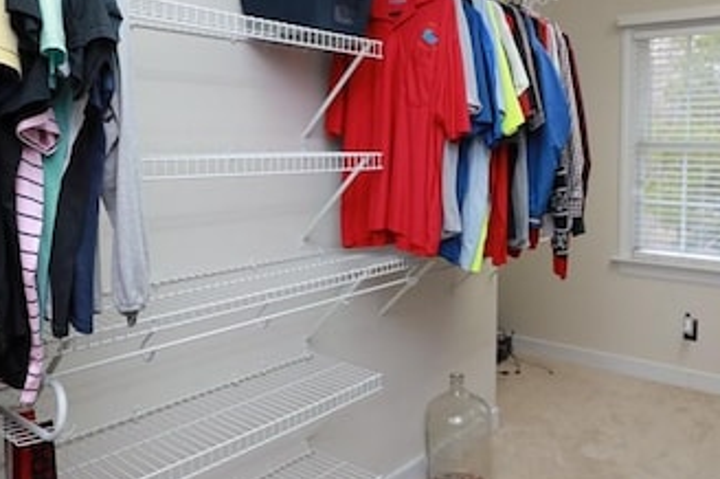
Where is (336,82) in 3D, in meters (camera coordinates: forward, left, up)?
(2.25, 0.07, 0.51)

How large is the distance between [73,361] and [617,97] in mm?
3244

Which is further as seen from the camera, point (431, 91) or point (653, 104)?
point (653, 104)

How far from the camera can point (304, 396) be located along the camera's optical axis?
2126 millimetres

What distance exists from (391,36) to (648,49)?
7.72ft

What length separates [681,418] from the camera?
339 centimetres

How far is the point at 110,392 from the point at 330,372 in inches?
26.5

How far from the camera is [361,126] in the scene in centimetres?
222

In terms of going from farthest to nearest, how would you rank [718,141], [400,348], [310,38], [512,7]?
[718,141], [400,348], [512,7], [310,38]

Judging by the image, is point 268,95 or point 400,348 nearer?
point 268,95

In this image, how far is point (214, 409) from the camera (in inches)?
81.8

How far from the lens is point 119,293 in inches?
52.0

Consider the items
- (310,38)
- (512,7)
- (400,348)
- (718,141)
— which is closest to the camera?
(310,38)

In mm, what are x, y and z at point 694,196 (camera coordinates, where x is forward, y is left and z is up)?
(3747, -1880, 239)

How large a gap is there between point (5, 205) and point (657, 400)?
11.0 feet

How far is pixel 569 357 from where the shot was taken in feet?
14.1

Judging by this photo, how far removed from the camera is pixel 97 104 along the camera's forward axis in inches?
48.6

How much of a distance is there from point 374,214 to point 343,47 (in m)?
0.52

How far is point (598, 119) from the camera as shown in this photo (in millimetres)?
4015

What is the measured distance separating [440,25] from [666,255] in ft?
8.20

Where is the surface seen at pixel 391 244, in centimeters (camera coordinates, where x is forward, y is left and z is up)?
(233, -11, -1)

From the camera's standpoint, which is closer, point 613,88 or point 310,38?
point 310,38

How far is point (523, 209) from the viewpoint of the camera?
2.31m
